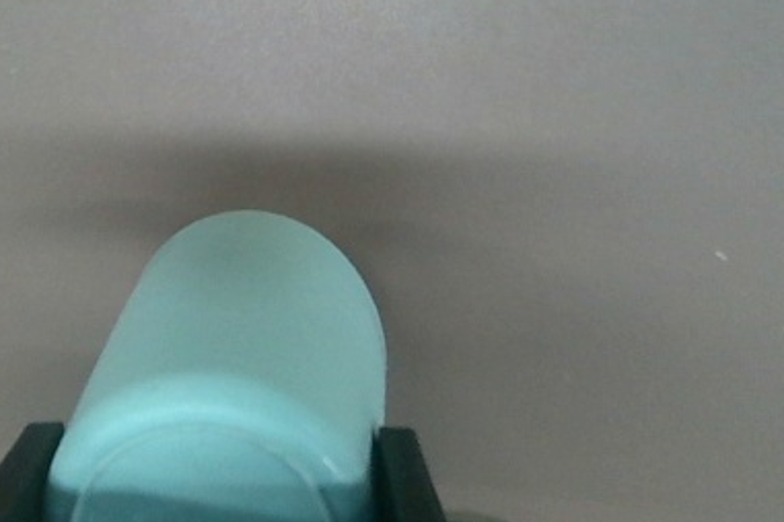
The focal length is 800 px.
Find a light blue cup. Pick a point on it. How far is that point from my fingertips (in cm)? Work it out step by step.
Where the fingertips would meet: pixel (226, 467), depth: about 16.4 cm
Light blue cup: pixel (212, 514), depth: about 12.6 cm
Ahead = object depth - fingertip depth = 12.6 - 16.4 = -3.8 cm
Right of the fingertips: about 0.0 cm
Down from the fingertips: about -0.6 cm
Distance = sqrt(ahead^2 + right^2 + down^2) = sqrt((-3.8)^2 + 0.0^2 + (-0.6)^2) = 3.8 cm
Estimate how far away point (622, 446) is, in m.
0.245
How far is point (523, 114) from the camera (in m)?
0.232
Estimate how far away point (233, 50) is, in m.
0.234
